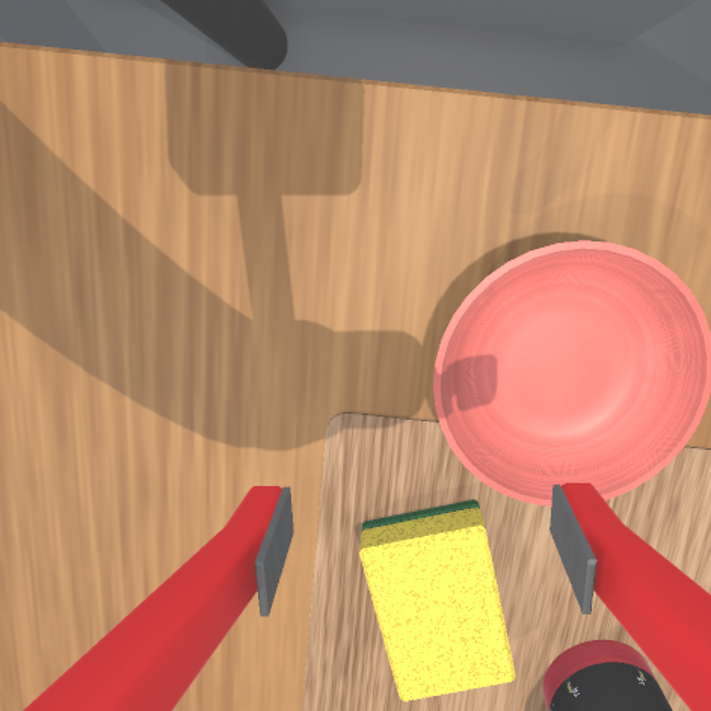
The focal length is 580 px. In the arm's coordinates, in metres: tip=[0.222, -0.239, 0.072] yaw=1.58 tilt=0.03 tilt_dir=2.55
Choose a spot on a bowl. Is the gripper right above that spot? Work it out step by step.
Bowl: pixel (574, 372)
Spot straight below the gripper: (409, 362)
Offset right in the image ≈ 0.074 m
Offset up in the image ≈ -0.004 m
Image right, in the arm's axes = (cos(yaw), sin(yaw)) = (cos(1.58), sin(1.58)) = (-0.009, 1.000)
Image up, in the arm's axes = (-sin(yaw), cos(yaw)) = (-1.000, -0.009)
Move = offset right × image right + offset up × image up = 0.074 × (-0.009, 1.000) + (-0.004) × (-1.000, -0.009) = (0.003, 0.074) m
New position = tip + move = (0.222, -0.239) + (0.003, 0.074) = (0.225, -0.165) m
Length of the move = √(0.003² + 0.074²) = 0.074 m
Lined up (within 0.02 m)? 0.074 ≥ 0.02, so no
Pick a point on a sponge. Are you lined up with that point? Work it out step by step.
Sponge: pixel (437, 600)
Spot straight below the gripper: (409, 362)
Offset right in the image ≈ 0.011 m
Offset up in the image ≈ -0.107 m
Image right, in the arm's axes = (cos(yaw), sin(yaw)) = (cos(1.58), sin(1.58)) = (-0.009, 1.000)
Image up, in the arm's axes = (-sin(yaw), cos(yaw)) = (-1.000, -0.009)
Move = offset right × image right + offset up × image up = 0.011 × (-0.009, 1.000) + (-0.107) × (-1.000, -0.009) = (0.107, 0.012) m
New position = tip + move = (0.222, -0.239) + (0.107, 0.012) = (0.329, -0.227) m
Length of the move = √(0.107² + 0.012²) = 0.108 m
Lined up (within 0.02 m)? 0.108 ≥ 0.02, so no
